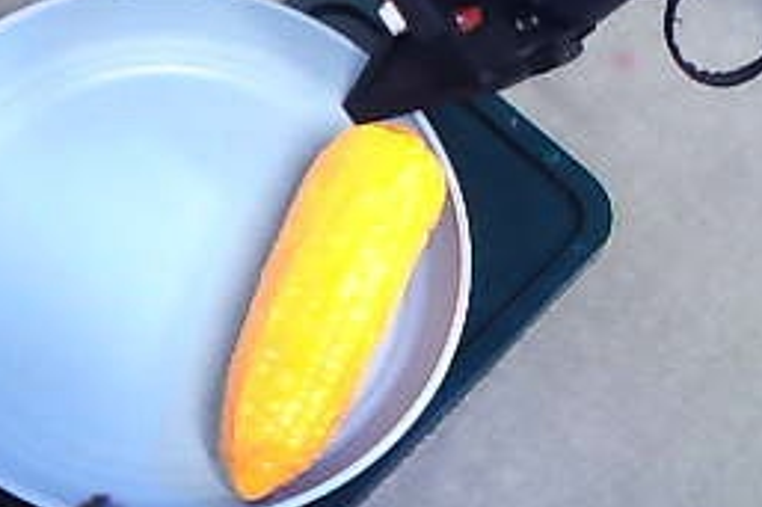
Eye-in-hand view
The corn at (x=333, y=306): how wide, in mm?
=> 48 mm
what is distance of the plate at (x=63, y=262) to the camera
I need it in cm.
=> 48.1 cm
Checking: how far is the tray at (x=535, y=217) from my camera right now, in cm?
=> 53.4 cm
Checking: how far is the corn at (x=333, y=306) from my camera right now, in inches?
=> 17.8 in
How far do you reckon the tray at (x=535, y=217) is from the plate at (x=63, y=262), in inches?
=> 7.1 in
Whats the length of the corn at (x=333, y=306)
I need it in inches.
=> 5.7 in
